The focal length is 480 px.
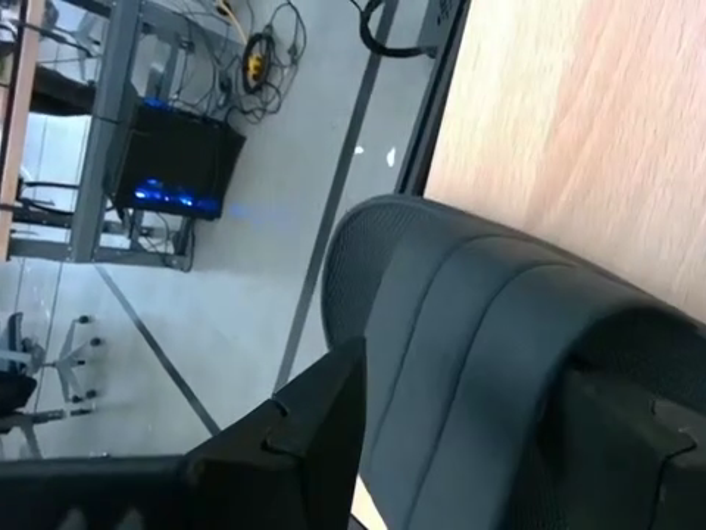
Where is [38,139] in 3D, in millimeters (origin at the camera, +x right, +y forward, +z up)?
(-1616, 2609, 651)

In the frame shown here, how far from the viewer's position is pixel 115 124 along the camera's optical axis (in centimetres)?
211.9

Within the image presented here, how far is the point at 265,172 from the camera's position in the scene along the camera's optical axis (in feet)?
7.09

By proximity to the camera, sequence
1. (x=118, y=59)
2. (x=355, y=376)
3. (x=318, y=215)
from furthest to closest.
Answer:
(x=118, y=59), (x=318, y=215), (x=355, y=376)

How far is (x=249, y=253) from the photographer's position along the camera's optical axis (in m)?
2.22

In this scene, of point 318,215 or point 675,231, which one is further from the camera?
point 318,215

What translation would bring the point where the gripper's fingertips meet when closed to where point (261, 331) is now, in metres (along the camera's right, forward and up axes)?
(-0.412, 1.996, -0.270)

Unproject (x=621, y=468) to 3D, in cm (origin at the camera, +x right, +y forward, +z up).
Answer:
(3.8, 6.3, -2.9)

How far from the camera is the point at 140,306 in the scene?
309.3 centimetres

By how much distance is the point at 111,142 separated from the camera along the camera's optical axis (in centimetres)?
215.8

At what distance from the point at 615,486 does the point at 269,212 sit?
210.9 cm

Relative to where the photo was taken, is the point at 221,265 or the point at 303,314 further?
the point at 221,265

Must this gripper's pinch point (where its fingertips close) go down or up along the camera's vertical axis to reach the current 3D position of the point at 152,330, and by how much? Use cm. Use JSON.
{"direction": "down", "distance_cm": 37.0}

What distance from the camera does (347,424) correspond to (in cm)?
8.2

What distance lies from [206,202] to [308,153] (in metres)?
0.71

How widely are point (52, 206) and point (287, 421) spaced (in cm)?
293.5

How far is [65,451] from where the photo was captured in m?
3.85

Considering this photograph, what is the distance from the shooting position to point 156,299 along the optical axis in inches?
115.57

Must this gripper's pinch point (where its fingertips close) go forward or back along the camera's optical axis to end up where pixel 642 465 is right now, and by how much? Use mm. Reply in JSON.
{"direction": "back", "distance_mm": 50}

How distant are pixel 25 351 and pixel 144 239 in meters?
1.65

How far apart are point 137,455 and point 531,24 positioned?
3.29m

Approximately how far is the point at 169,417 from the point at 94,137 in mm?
1475

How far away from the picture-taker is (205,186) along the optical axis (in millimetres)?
2363

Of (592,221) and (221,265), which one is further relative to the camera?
(221,265)

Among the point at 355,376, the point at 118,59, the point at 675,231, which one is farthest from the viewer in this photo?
the point at 118,59

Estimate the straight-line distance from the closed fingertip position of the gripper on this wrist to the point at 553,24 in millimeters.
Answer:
124

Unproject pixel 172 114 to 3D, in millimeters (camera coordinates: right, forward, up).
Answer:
(-780, 2157, 659)
